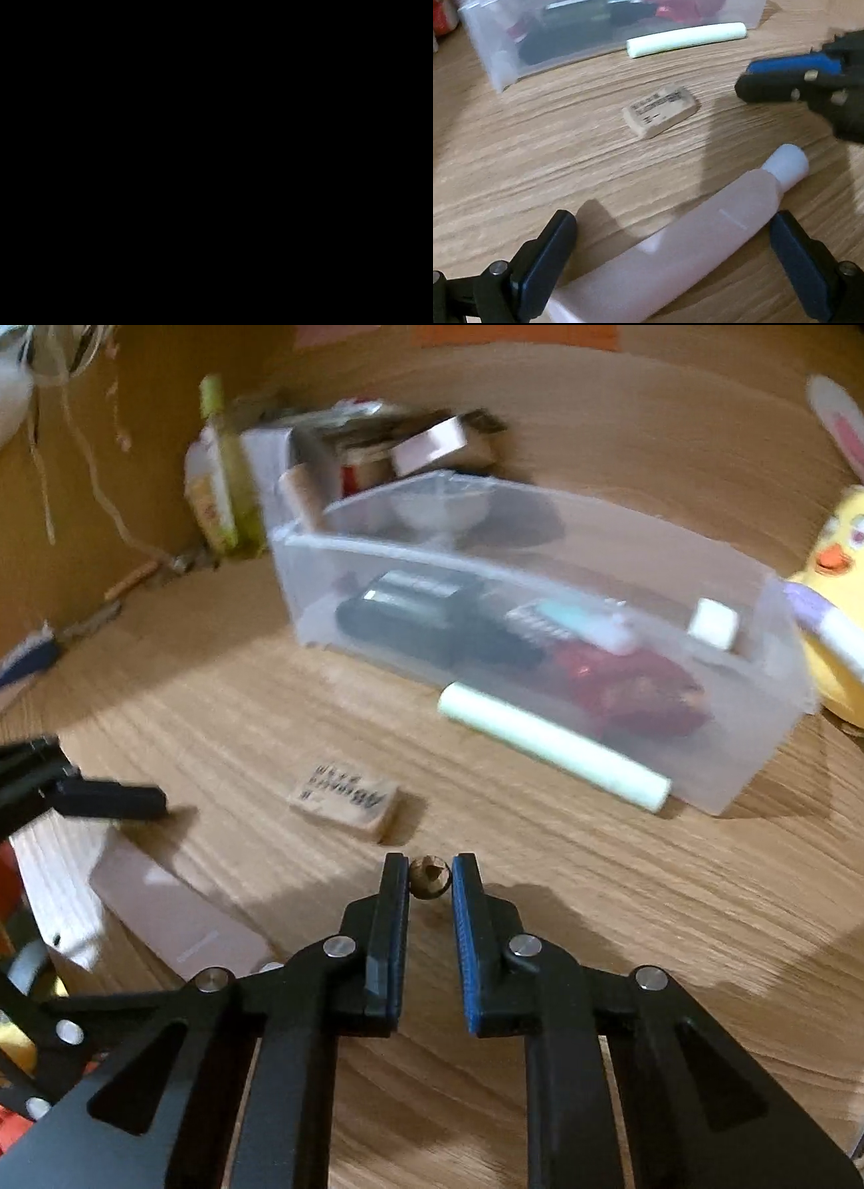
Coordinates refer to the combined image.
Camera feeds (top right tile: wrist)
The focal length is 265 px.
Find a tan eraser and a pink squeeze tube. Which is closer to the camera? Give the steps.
Tan eraser: at (660, 111), depth: about 15.4 cm
Pink squeeze tube: at (695, 251), depth: about 10.4 cm
Comparison: 10.4 < 15.4
Answer: pink squeeze tube
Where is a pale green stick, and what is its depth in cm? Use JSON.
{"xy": [686, 40], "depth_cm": 20.6}
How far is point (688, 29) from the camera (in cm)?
20.7
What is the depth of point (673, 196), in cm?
13.4
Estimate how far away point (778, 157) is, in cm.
13.0
